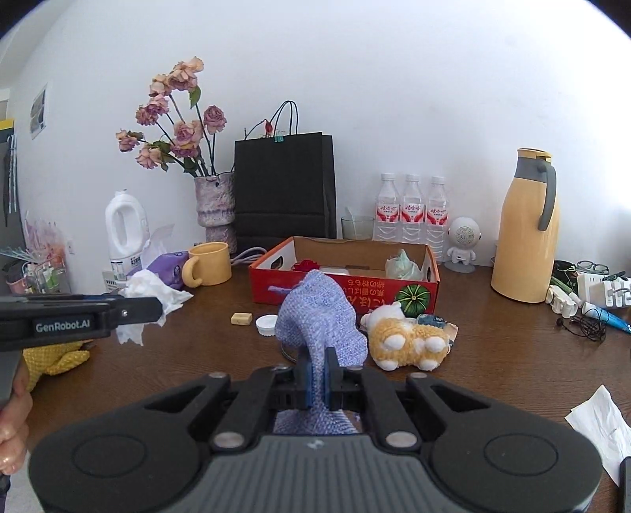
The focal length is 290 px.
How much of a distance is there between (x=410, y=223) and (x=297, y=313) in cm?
61.3

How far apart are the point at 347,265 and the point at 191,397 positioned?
2.078 feet

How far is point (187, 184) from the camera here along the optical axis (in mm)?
890

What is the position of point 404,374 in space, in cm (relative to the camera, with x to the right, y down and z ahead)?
(10.9, 11.2, 34.3)

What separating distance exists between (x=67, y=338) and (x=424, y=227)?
2.342 feet

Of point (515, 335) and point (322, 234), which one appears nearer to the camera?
point (515, 335)

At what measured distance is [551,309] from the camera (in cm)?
46.3

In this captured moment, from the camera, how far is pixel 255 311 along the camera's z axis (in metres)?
0.514

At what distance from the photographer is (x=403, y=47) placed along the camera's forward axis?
1.804 ft

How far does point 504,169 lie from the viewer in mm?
598

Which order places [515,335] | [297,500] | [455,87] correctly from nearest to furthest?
[297,500]
[515,335]
[455,87]

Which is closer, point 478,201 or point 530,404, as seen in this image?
point 530,404

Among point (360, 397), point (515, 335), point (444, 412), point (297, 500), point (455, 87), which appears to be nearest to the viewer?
point (297, 500)

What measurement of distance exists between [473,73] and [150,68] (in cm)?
109.4

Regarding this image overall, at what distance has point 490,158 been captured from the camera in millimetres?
600

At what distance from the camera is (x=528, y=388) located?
28.6 centimetres

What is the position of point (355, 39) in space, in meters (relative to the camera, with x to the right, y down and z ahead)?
(0.104, -0.653, 0.574)

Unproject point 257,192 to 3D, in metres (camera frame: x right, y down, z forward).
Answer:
(-0.151, -0.235, 0.714)

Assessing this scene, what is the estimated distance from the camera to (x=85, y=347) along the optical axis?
39.4 centimetres

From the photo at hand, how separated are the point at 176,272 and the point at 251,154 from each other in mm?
348

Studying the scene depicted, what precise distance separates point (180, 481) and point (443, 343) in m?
0.333

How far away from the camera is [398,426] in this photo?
0.201 feet

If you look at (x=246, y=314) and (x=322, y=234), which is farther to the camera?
(x=322, y=234)
